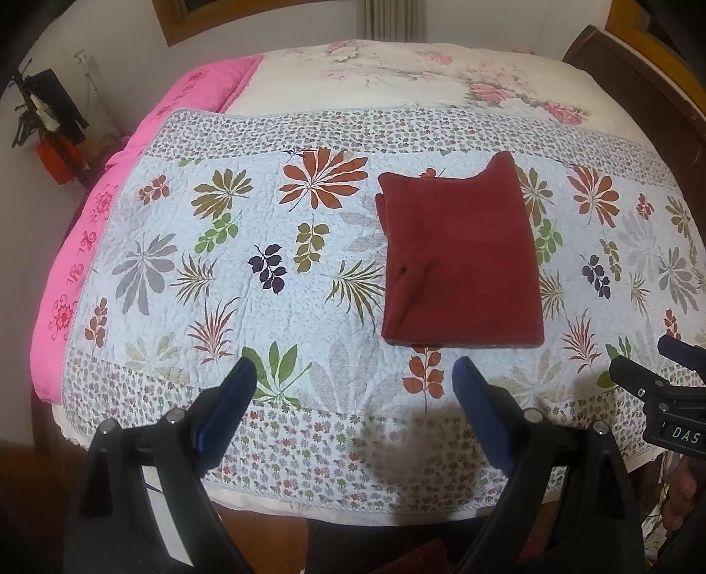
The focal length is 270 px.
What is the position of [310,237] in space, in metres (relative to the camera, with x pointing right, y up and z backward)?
(-0.072, 0.086, -0.431)

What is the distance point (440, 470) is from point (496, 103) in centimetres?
81.9

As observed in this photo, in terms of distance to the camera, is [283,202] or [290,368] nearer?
[290,368]

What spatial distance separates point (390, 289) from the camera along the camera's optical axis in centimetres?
33.9

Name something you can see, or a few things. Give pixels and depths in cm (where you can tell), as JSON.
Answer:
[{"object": "dark red garment", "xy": [458, 261], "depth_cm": 35.6}, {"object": "leaf-patterned quilt", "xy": [265, 274], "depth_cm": 41.0}, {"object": "floral sheet", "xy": [418, 75], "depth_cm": 63.4}, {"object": "pink blanket", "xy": [88, 247]}]

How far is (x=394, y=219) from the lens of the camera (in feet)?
1.184

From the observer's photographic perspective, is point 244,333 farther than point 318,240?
No

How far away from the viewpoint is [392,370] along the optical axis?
338 millimetres

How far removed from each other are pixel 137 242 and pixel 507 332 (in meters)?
0.678

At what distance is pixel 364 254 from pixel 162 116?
2.434ft

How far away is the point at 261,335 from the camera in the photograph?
0.371 metres

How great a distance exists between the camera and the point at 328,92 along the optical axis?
59.4 centimetres

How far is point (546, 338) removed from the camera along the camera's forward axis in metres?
0.329

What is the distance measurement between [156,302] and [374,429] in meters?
0.401

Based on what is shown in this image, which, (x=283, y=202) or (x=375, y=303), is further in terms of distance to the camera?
(x=283, y=202)

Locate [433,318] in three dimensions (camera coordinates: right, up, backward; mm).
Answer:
(100, -35, -332)

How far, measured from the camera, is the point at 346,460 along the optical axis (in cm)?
30.3

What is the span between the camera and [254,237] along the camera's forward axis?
1.434ft
